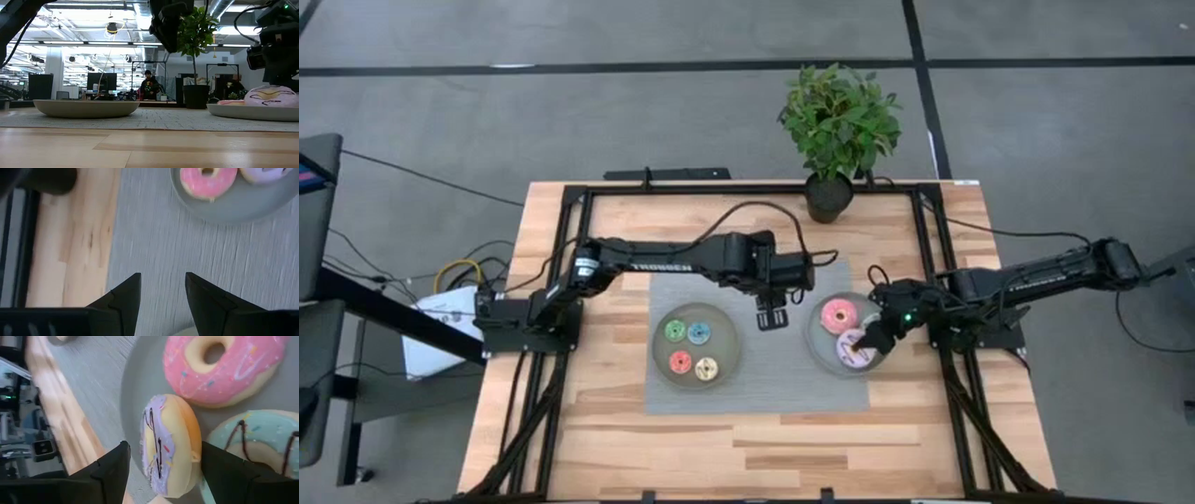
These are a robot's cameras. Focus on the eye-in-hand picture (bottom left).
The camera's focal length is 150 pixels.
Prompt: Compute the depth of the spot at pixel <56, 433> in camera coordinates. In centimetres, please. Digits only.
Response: 40.4

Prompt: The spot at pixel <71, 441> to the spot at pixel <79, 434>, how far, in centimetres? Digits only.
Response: 4.7

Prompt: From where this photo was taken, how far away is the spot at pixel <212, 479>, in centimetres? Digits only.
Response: 8.6

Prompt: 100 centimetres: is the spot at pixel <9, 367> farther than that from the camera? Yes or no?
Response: no

